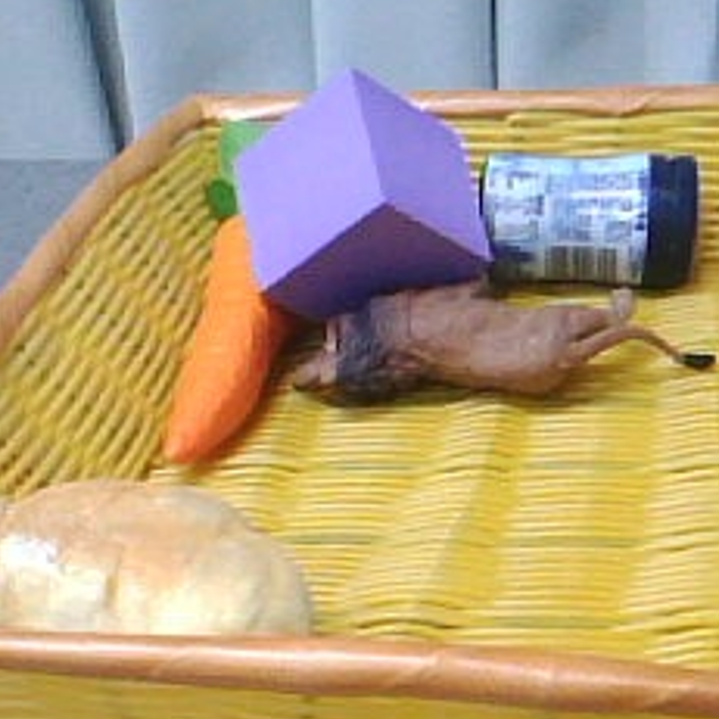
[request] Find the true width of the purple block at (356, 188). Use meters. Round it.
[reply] roughly 0.08 m
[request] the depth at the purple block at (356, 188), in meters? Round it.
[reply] roughly 0.49 m
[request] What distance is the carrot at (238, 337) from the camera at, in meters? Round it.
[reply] roughly 0.51 m
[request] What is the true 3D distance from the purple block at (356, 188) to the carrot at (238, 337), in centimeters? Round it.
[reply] roughly 6 cm
